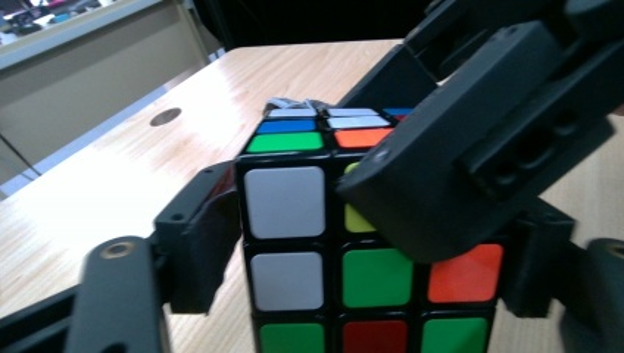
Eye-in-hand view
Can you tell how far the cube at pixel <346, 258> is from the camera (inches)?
The range from the camera to the cube at pixel <346, 258> is 2.6 in.
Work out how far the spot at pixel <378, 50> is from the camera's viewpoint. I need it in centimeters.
The distance from the camera to the spot at pixel <378, 50> is 45.2 cm.
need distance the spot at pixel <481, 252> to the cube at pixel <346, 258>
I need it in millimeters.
A string stretched from the spot at pixel <481, 252> to the cube at pixel <346, 258> would measure 30 mm.
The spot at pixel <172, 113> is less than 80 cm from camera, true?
Yep.
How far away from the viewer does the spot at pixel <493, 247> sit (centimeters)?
The spot at pixel <493, 247> lies at roughly 7.0 cm from the camera.
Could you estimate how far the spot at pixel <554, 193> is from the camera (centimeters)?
The distance between the lens and the spot at pixel <554, 193> is 20.8 cm.
